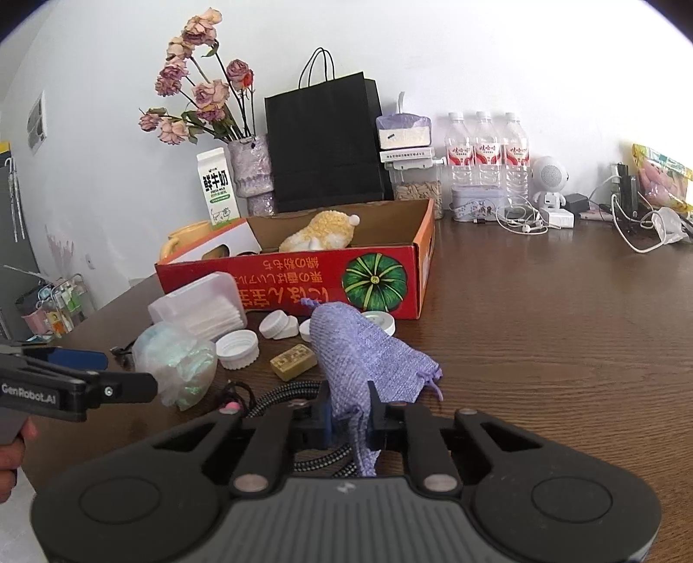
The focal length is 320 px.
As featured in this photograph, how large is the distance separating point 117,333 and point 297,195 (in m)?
0.482

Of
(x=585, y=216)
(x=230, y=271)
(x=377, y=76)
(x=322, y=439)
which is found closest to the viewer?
(x=322, y=439)

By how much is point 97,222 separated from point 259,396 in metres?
1.520

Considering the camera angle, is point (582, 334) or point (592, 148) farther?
point (592, 148)

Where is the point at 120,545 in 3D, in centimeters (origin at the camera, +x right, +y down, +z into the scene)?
(-3.6, 3.7, 3.1)

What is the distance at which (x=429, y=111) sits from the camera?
0.596 m

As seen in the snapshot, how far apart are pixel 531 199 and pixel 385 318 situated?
543 mm

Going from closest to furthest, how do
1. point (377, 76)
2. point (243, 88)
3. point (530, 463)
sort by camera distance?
point (530, 463) < point (243, 88) < point (377, 76)

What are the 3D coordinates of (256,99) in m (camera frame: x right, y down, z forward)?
(-0.239, -0.560, 0.690)

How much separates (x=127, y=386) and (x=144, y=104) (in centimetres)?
115.4

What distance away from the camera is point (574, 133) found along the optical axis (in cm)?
49.8

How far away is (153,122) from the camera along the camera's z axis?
0.619 m

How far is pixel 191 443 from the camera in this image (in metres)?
0.071

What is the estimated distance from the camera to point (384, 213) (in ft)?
1.512

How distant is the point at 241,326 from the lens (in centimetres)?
30.5

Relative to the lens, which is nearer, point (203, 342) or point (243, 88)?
point (203, 342)

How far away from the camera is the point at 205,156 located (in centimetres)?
65.6

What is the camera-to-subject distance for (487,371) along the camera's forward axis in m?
0.212

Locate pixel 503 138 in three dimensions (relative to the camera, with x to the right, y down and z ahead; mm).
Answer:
(328, -365, 548)

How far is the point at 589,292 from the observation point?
27.8 centimetres

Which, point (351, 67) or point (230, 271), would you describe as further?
point (351, 67)

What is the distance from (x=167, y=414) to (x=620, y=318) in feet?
1.351

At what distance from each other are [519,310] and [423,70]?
1.965ft
